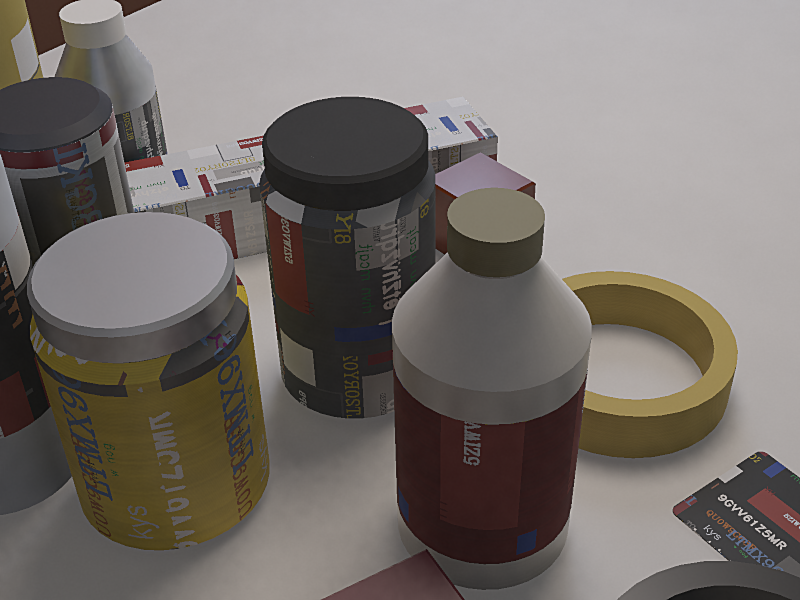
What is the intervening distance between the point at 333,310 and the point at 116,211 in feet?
0.312

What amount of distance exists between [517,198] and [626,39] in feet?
1.477

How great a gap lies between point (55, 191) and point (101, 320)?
0.082 metres

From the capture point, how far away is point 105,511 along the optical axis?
40.4 centimetres

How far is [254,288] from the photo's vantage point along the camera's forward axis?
54.4 centimetres

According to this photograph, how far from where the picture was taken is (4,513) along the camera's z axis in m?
0.433

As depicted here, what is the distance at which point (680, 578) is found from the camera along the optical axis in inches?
13.62

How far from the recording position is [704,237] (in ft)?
1.872

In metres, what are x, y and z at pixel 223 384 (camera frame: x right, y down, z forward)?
(-0.061, 0.029, 0.379)

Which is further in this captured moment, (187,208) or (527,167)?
(527,167)

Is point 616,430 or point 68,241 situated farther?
point 616,430

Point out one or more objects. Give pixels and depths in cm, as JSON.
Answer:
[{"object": "jar", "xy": [151, 377], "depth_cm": 35.9}]

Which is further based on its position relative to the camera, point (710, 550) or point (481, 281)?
point (710, 550)

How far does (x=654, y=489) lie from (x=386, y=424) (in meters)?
0.114

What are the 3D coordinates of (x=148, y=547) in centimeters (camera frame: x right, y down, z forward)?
(-9.4, 9.3, 41.0)

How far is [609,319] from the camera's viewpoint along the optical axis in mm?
516

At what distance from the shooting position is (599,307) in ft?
1.676

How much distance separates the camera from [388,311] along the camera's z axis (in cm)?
43.1
